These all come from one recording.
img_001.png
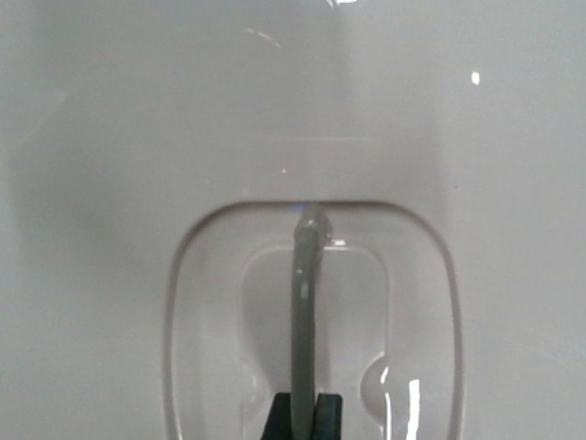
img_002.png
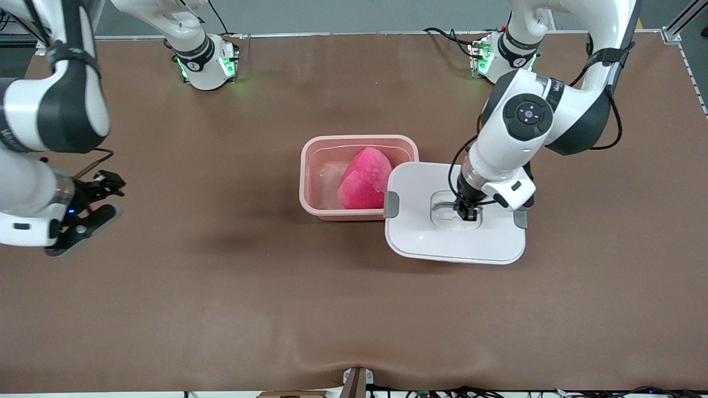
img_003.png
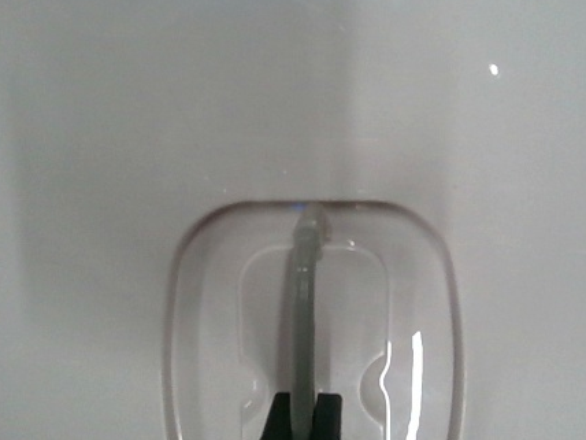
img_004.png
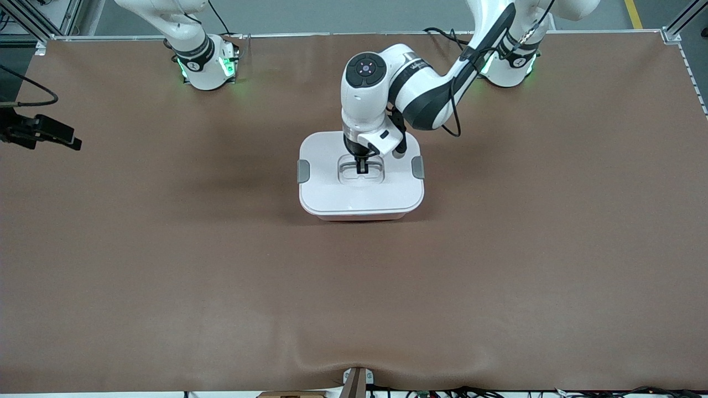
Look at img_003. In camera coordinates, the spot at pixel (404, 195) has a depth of seven inches.
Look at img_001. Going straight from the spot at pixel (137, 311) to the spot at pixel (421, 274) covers four inches.
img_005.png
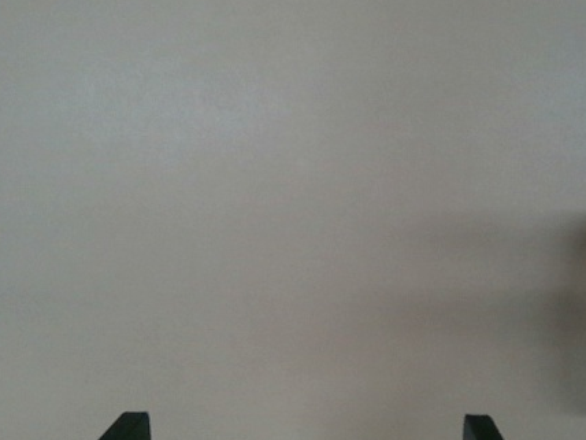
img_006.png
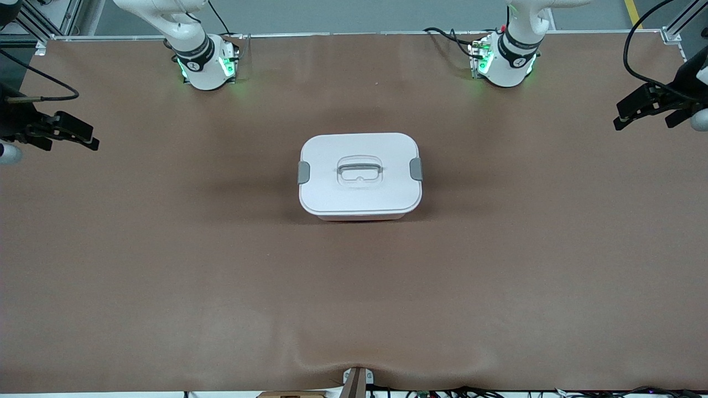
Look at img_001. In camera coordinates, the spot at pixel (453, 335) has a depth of seven inches.
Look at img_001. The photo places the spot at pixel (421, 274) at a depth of six inches.
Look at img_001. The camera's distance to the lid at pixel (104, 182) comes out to seven inches.
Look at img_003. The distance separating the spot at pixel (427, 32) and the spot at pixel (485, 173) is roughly two inches.
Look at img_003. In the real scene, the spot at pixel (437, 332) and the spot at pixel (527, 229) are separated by two inches, point to point.
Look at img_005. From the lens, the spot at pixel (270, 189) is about twenty-four inches away.
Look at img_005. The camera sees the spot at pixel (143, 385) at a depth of twenty-six inches.
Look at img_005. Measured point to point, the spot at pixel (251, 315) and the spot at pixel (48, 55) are fifteen inches apart.
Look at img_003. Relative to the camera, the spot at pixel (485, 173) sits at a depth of seven inches.
